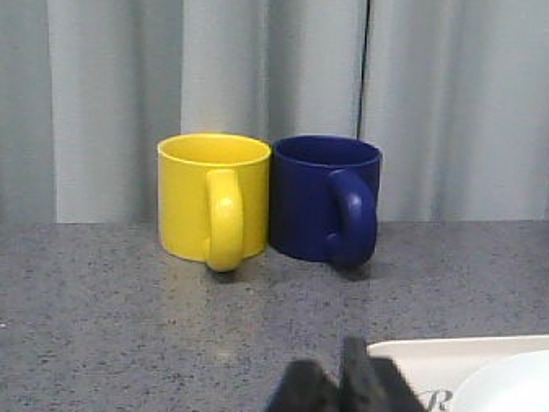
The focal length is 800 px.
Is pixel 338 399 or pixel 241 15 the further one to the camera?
pixel 241 15

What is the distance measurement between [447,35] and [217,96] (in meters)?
0.200

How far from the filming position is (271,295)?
573mm

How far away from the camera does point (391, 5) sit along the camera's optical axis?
0.643 metres

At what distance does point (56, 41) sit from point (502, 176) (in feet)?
1.294

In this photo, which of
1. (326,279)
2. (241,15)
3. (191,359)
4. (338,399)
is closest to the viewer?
(338,399)

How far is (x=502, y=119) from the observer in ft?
2.281

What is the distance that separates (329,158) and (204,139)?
107 millimetres

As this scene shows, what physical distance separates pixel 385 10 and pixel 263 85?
0.394ft

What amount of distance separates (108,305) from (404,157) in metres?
0.294

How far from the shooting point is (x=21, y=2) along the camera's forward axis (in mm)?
656

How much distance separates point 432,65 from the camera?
67.9cm

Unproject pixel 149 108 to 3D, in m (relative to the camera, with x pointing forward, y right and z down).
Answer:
(0.689, -0.105, -0.082)

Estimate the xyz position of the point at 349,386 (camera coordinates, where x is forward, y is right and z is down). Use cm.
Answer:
(11.1, 1.1, 2.5)

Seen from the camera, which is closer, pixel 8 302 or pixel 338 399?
pixel 338 399

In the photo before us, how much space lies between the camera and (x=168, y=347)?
19.65 inches

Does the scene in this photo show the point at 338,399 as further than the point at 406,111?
No

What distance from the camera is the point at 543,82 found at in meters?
0.679

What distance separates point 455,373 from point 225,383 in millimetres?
137

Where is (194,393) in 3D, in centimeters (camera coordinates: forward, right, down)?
(45.2, -4.5, 10.6)

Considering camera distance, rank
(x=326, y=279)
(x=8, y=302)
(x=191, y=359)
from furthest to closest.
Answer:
(x=326, y=279), (x=8, y=302), (x=191, y=359)

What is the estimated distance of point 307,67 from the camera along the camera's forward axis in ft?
2.189

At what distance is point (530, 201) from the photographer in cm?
72.2
